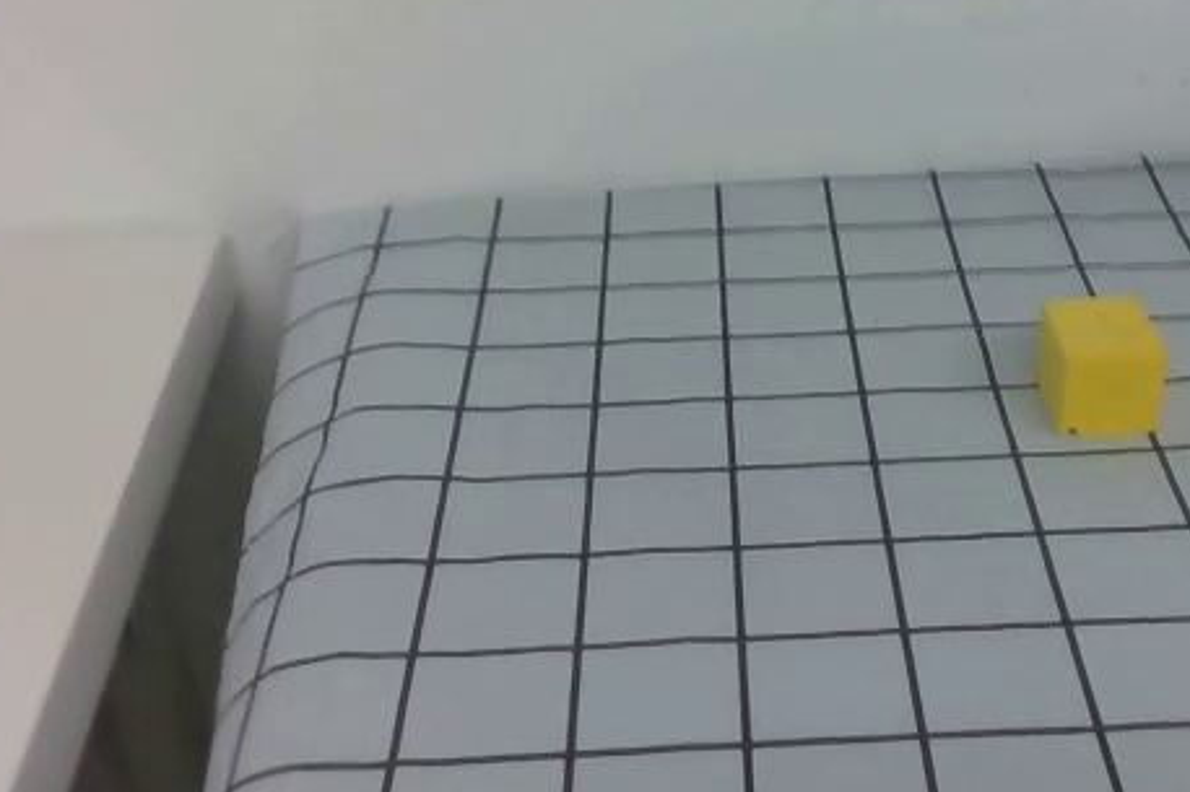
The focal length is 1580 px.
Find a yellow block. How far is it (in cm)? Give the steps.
Position in the image: (1105, 364)
Endpoints: (1101, 297), (1101, 437)
Size in the image = 437 - 297 = 140 px
Physical size ≈ 4.6 cm
Depth = focal length · physical size / size in the image = 1580 · 4.6 / 140 = 51.9 cm
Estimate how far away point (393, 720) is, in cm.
42.7
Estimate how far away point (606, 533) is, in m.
0.487
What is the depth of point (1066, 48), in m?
0.651
